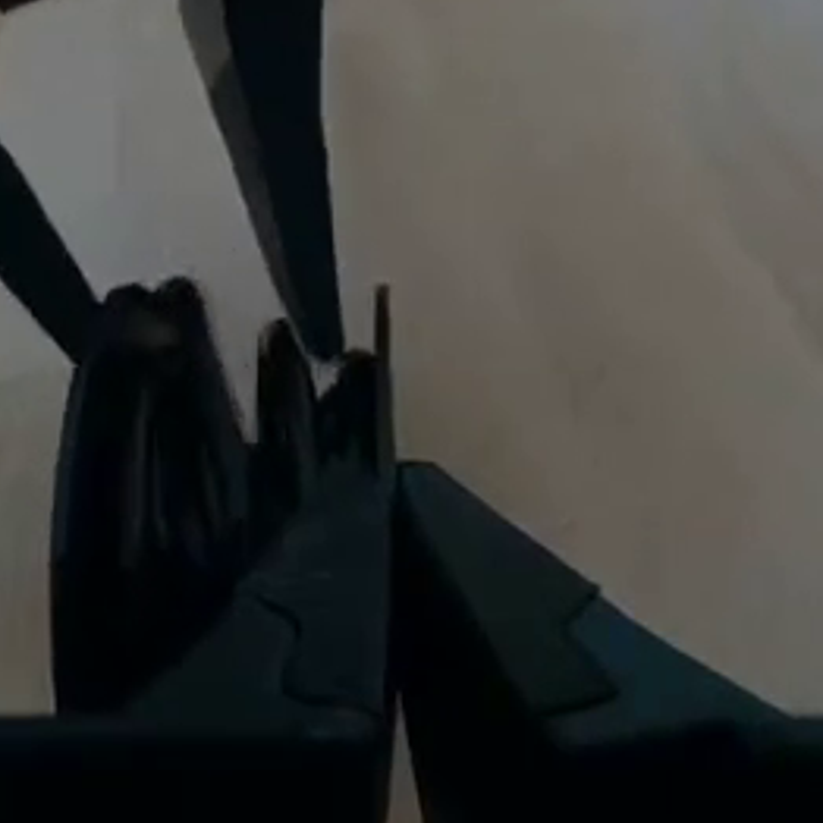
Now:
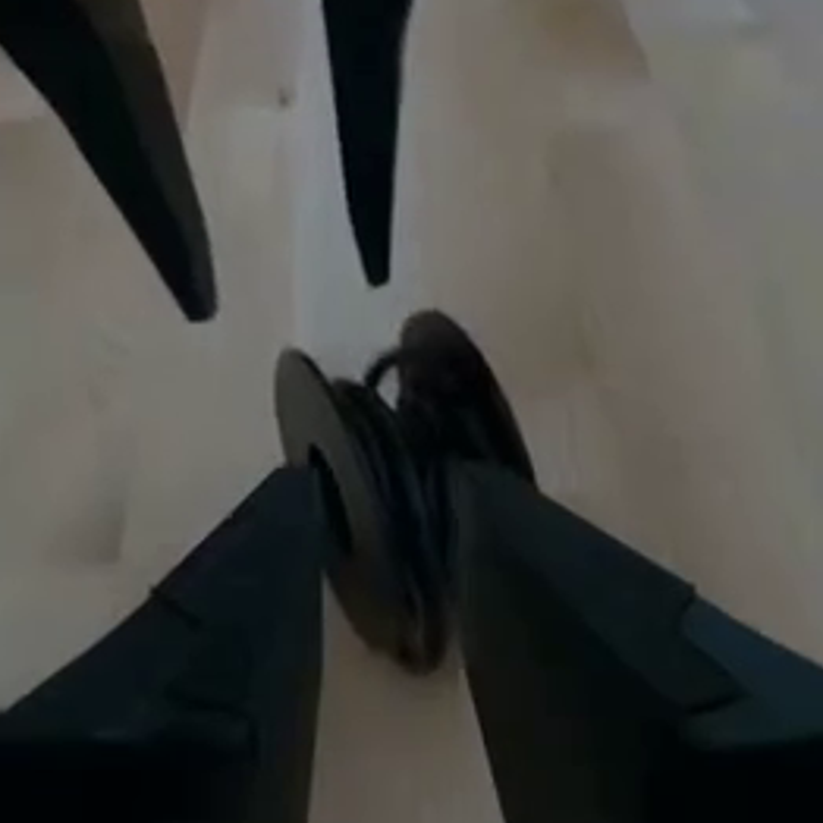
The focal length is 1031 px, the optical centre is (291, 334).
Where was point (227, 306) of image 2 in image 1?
out of view
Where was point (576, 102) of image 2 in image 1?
hidden
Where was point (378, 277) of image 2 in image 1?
moved
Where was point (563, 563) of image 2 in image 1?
on the gripper
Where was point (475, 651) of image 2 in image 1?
on the gripper
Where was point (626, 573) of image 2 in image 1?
on the gripper
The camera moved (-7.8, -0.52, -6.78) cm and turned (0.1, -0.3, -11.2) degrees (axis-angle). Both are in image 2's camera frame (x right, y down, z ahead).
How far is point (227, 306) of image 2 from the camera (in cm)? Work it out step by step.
Match in image 1: out of view, so can't triangulate
Estimated depth: about 32.0 cm
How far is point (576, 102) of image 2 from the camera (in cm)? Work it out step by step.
Match in image 1: hidden, so can't triangulate
Estimated depth: about 36.2 cm
